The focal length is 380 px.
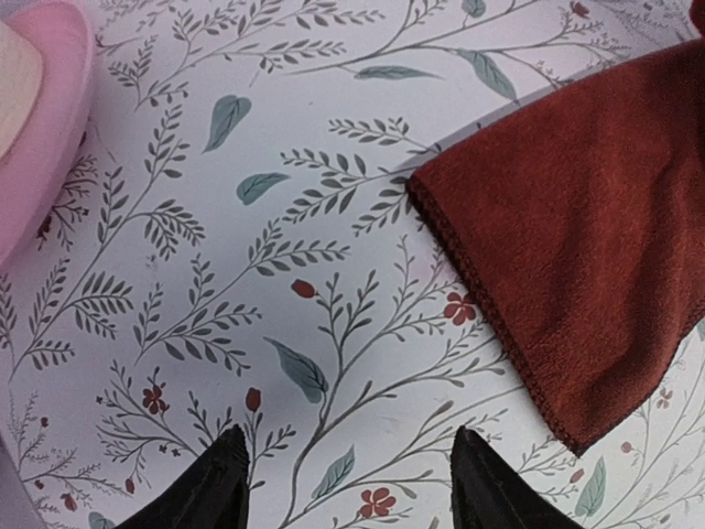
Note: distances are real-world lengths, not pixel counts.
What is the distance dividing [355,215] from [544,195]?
82 millimetres

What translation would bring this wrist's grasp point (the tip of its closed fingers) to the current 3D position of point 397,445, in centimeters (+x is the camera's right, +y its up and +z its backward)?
(1.9, -2.4, -4.5)

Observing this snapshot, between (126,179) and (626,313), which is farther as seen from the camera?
(126,179)

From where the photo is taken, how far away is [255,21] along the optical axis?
0.554 feet

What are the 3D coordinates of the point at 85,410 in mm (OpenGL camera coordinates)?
(-130, -74, -143)

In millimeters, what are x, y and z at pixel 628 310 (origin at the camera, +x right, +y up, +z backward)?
(124, -23, -134)

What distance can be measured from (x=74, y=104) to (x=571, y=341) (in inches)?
9.52

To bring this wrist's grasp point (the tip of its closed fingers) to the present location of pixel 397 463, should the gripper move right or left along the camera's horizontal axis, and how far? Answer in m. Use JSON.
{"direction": "right", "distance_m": 0.019}

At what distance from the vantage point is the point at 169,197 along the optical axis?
156 mm

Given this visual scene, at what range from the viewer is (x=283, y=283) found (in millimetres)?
149

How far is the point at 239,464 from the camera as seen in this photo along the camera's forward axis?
87 mm

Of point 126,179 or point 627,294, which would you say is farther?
point 126,179

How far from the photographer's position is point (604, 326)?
0.133 meters

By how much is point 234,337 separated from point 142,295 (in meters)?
0.048

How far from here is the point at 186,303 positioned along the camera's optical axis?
149mm

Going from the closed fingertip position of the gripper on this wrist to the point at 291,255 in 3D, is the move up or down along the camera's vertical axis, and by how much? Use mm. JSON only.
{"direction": "up", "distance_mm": 53}

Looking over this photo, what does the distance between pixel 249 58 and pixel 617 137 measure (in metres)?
0.188

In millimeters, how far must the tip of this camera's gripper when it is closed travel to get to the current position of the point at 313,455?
56

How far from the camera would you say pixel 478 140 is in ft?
0.476

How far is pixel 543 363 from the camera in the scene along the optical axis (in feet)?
0.428

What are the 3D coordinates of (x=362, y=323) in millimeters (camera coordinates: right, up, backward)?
(5, -25, -146)

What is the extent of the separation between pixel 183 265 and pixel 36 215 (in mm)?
80

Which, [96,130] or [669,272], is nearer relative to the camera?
[669,272]

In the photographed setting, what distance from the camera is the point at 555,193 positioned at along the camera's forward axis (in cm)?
14.4

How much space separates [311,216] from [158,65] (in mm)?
125
